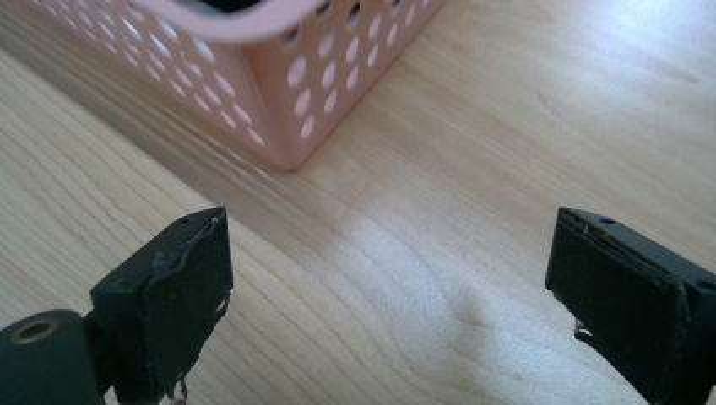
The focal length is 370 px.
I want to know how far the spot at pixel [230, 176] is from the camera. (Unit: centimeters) About 16.3 cm
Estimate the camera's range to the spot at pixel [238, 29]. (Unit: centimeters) About 8.3 cm
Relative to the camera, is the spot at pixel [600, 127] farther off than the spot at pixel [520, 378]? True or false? True
